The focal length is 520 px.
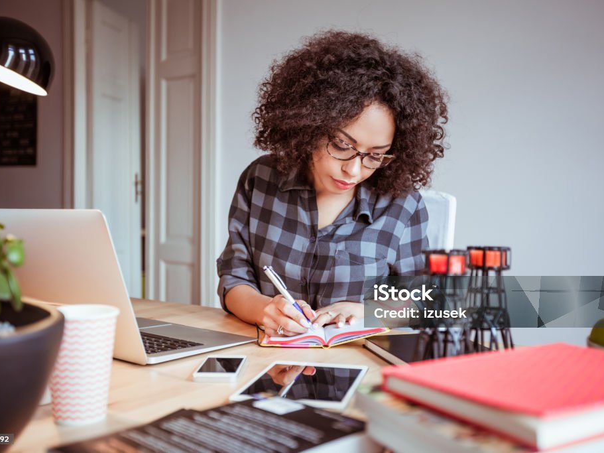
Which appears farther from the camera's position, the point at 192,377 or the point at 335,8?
the point at 335,8

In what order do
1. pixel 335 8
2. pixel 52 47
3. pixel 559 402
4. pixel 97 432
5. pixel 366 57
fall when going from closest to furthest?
pixel 559 402, pixel 97 432, pixel 366 57, pixel 335 8, pixel 52 47

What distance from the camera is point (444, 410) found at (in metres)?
0.44

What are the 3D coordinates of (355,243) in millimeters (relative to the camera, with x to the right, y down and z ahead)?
(149, 49, 1469)

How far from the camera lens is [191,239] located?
323 centimetres

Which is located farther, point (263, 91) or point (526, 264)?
point (526, 264)

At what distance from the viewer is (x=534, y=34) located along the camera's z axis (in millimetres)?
2294

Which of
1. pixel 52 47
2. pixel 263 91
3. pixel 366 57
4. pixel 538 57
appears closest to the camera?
pixel 366 57

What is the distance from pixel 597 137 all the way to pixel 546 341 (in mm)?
916

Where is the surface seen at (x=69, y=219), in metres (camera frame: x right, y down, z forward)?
(-0.32, -0.01, 0.71)

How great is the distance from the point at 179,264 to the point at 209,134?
85 cm

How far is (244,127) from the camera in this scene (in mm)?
3029

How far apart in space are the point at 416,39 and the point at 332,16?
50cm

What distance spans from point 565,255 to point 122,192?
10.1ft

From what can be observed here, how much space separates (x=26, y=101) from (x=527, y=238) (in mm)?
3544

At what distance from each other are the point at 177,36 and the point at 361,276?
2.41 meters

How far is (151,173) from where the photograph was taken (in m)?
3.38

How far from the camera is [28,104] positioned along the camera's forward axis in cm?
383

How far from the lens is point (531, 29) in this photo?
2298 millimetres

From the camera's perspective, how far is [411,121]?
142 cm

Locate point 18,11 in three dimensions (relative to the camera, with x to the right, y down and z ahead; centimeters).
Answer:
(-212, -160, 386)

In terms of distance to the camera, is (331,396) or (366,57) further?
(366,57)

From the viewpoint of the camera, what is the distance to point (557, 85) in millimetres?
2265
